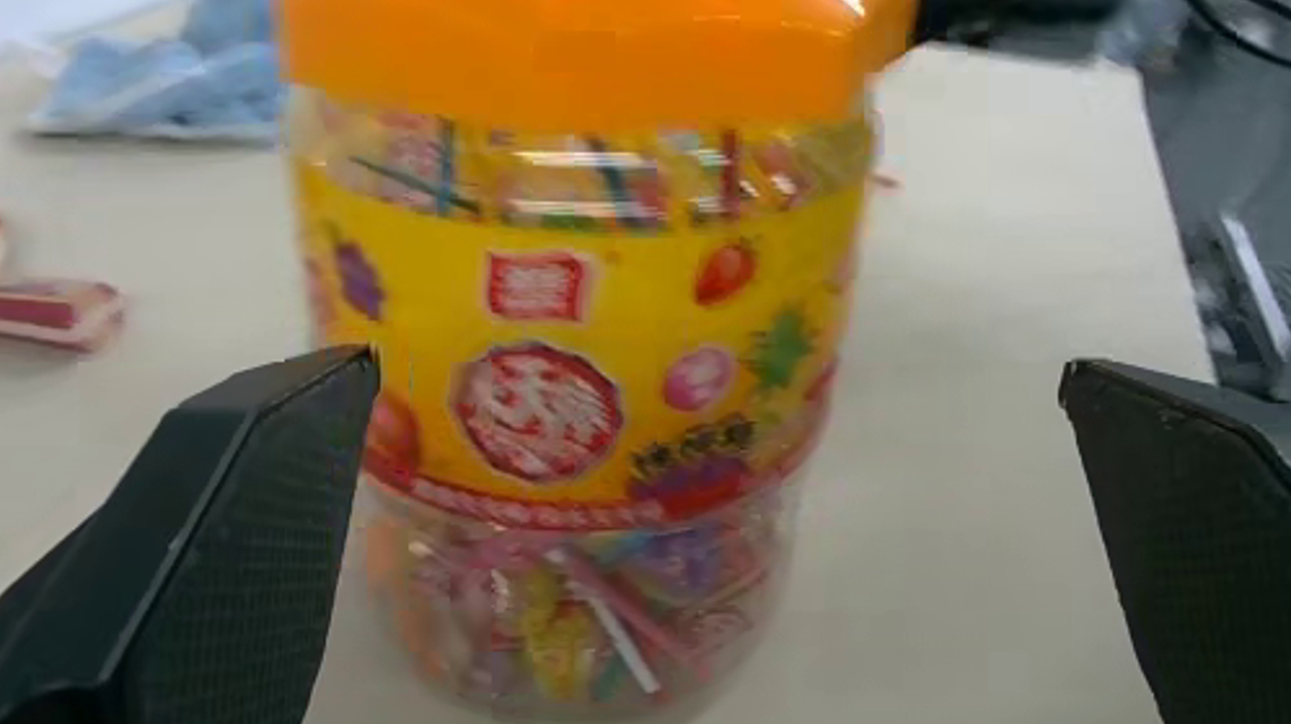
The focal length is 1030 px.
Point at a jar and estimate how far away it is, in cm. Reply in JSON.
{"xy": [585, 47], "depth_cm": 16.8}
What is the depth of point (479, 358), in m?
0.20
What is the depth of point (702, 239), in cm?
18.5
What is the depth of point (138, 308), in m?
0.40
